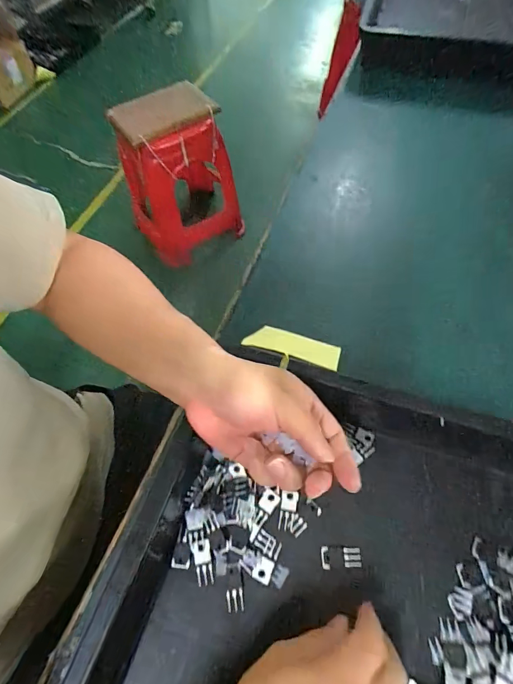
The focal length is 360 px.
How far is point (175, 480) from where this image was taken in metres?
0.355

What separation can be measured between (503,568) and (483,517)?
0.041m

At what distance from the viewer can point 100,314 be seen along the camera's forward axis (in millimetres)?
335

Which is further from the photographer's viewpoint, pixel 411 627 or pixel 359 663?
pixel 411 627

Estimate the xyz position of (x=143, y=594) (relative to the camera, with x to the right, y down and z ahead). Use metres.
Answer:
(-0.096, 0.214, 0.309)

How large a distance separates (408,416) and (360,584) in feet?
0.518

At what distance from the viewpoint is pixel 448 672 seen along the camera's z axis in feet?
0.899

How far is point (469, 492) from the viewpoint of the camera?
34.4 cm

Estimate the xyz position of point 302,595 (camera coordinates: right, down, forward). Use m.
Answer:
(0.039, 0.216, 0.309)

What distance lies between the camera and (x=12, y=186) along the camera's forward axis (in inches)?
12.50

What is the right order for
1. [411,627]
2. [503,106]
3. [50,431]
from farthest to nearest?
[503,106] → [50,431] → [411,627]

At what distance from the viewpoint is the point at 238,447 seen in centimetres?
28.2

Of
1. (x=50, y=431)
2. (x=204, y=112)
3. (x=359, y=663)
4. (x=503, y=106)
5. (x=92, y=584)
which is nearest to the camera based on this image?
(x=359, y=663)

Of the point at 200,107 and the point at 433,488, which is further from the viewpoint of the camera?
the point at 200,107

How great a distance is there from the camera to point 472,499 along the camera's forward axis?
0.342m

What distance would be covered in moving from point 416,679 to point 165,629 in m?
0.199

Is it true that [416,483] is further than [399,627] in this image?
Yes

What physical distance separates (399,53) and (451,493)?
0.803 m

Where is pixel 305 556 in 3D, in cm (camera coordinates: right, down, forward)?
(4.4, 19.1, 32.4)

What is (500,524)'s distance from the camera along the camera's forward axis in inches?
12.98

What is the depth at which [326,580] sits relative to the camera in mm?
314

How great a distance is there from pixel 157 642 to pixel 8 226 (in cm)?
37.2

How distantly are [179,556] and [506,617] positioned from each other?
271 millimetres
